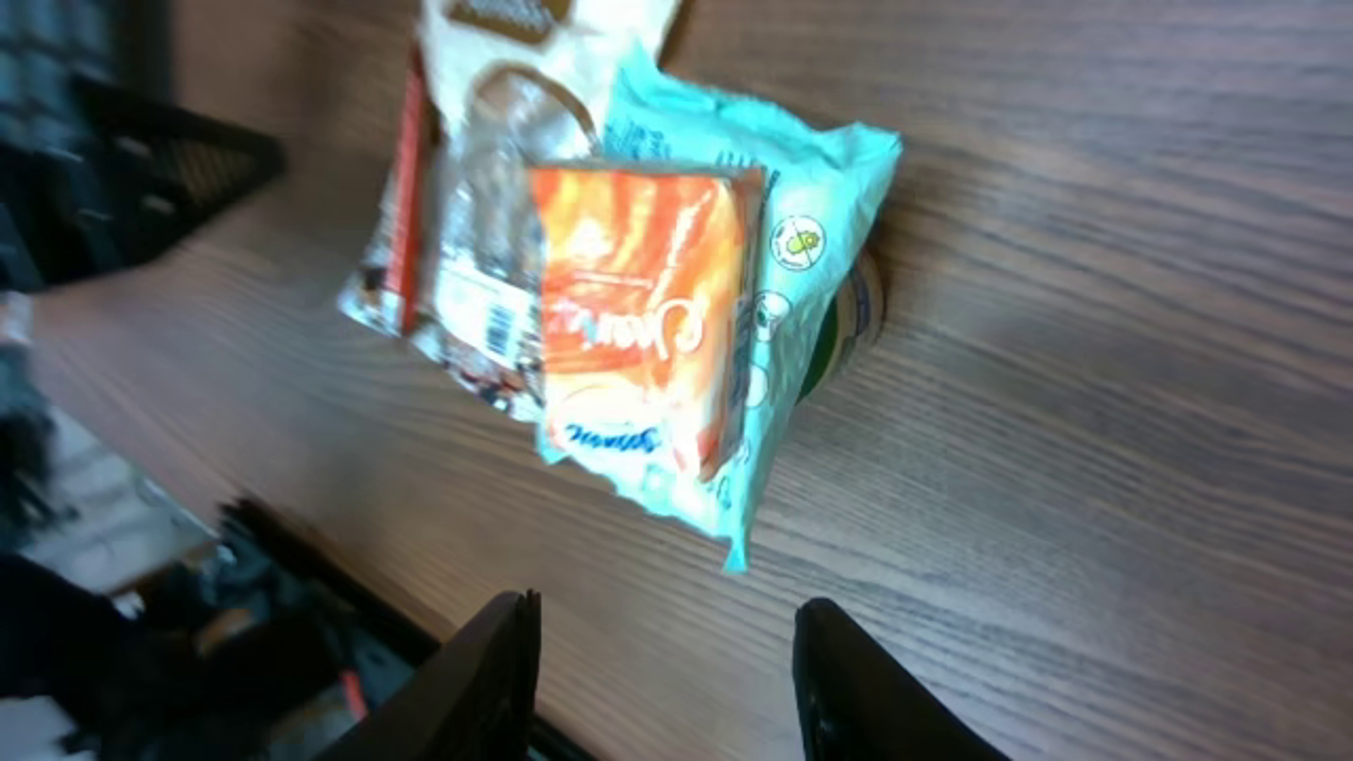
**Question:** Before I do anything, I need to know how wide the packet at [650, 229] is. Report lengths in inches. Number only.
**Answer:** 2.0

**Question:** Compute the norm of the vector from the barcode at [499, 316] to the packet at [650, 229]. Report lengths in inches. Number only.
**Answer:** 7.5

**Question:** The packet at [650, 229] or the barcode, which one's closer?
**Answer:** packet

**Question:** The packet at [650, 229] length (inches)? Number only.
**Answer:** 3.1

